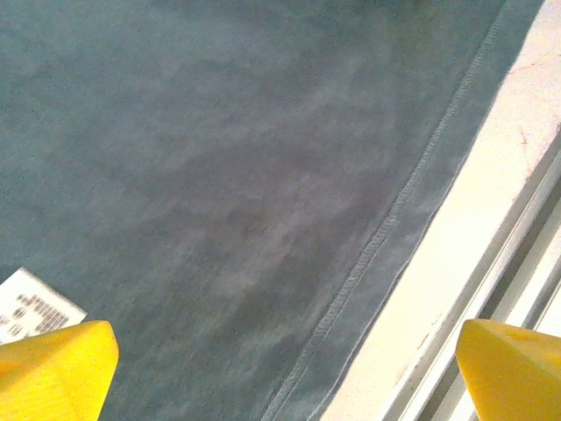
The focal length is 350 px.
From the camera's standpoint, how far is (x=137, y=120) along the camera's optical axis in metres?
0.142

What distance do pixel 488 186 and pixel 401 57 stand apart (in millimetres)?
82

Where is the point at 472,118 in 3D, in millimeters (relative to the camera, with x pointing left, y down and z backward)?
(-101, -48, -181)

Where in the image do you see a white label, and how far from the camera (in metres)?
(35, 307), 0.129 metres

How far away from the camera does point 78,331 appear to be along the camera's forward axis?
0.276 ft

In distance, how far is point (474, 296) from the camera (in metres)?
0.170

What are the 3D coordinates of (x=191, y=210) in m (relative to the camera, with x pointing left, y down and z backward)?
(0.038, 0.000, -0.145)

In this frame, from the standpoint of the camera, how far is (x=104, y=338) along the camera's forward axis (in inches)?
3.56

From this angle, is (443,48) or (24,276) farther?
(443,48)

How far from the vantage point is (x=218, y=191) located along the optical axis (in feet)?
0.485

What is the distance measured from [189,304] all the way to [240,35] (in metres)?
0.120

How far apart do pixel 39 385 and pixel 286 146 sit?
0.394 ft

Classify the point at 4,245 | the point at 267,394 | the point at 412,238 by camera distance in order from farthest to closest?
the point at 412,238, the point at 267,394, the point at 4,245

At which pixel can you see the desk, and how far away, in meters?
(473,237), 0.178 meters

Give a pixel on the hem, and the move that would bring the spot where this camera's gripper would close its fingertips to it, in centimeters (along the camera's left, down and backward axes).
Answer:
(386,227), offset (-4.9, -2.6, -7.2)

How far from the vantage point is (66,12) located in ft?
0.451

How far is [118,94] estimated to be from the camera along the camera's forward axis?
0.140 metres

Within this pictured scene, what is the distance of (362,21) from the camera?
0.169 m

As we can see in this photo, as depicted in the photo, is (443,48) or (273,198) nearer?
(273,198)

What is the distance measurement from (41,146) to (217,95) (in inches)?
2.85
